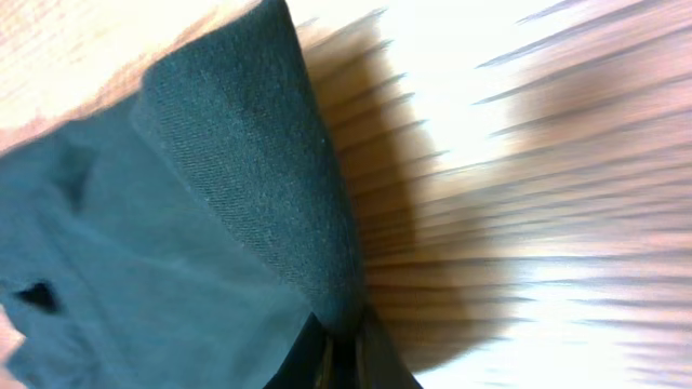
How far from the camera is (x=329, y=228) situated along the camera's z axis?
8.2cm

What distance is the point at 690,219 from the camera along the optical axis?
0.103 metres

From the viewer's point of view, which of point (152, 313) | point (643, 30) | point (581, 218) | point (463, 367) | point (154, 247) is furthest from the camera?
point (152, 313)

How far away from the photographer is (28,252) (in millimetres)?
247

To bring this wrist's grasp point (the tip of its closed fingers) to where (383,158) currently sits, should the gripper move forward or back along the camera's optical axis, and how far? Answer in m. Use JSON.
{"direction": "forward", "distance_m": 0.038}

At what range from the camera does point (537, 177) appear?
4.51 inches

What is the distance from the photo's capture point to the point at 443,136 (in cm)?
12.2

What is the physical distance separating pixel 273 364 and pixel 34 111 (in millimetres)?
205

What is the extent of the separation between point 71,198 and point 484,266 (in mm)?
222

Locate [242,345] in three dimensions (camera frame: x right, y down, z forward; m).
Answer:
(-0.050, 0.076, 0.173)

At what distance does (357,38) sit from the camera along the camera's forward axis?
123mm

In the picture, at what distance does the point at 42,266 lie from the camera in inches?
9.62

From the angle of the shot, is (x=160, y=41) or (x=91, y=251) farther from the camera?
(x=91, y=251)

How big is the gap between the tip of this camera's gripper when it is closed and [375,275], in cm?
5.8

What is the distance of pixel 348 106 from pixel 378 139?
0.056 feet

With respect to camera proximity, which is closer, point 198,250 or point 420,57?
point 420,57

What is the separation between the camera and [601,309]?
12.0 cm

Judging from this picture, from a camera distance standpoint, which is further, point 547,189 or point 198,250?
point 198,250

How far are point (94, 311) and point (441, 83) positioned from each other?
256 mm

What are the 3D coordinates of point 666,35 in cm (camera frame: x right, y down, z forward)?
(8.5, -4.2, 9.2)

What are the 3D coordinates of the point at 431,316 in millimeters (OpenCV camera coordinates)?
(37, 52, 147)

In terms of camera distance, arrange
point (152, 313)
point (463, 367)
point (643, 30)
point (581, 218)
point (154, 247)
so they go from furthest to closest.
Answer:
point (152, 313) > point (154, 247) > point (463, 367) > point (581, 218) > point (643, 30)

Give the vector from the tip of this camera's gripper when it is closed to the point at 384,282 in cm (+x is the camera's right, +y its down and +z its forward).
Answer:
(1.8, 0.4, 5.6)

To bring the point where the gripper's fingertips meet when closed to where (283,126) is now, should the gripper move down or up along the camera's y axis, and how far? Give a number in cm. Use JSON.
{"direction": "up", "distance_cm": 5.0}

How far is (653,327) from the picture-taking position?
0.380ft

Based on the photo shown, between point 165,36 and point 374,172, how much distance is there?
11.1cm
